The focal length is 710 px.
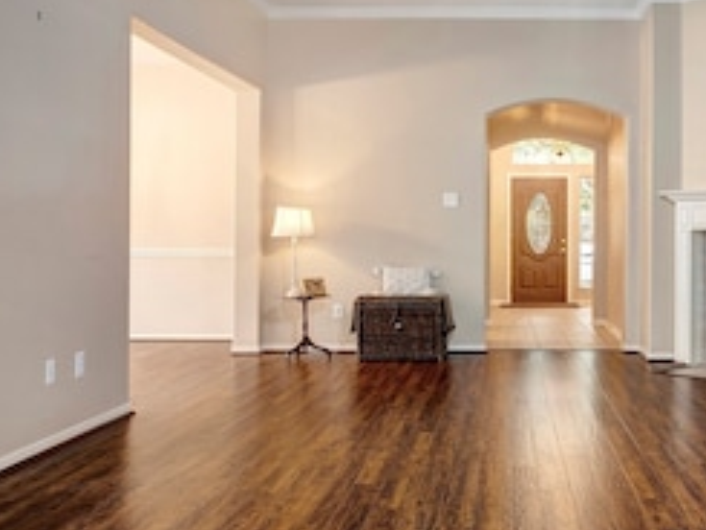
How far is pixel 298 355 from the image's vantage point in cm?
636

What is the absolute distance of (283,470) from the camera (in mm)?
3302

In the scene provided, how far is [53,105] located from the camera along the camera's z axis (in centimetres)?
372

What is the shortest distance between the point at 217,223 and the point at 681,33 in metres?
4.61

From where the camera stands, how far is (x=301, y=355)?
6.37m

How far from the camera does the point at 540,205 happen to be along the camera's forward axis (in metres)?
10.5

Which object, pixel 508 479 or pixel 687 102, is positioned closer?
pixel 508 479

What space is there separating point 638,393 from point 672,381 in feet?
1.67

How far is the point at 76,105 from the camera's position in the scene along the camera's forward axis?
3.90 meters

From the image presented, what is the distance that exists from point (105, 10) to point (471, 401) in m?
3.05

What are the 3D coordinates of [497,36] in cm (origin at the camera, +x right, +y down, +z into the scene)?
(133, -207, 617)

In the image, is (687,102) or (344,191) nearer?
(687,102)

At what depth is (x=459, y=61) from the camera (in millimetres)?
6236

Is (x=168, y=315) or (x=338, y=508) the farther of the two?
(x=168, y=315)

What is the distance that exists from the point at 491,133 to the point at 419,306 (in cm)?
258

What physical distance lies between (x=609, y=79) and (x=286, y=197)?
308cm

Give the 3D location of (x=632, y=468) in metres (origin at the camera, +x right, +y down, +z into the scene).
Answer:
(1.27, 0.91, 3.05)

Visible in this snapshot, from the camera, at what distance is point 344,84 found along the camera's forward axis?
6.43 metres

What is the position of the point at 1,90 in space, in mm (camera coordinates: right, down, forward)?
(-1434, -758, 3374)

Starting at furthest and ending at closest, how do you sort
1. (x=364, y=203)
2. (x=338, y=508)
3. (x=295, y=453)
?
(x=364, y=203) → (x=295, y=453) → (x=338, y=508)

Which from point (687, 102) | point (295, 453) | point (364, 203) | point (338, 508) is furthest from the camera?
point (364, 203)

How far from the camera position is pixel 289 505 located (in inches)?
113

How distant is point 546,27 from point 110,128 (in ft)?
12.5
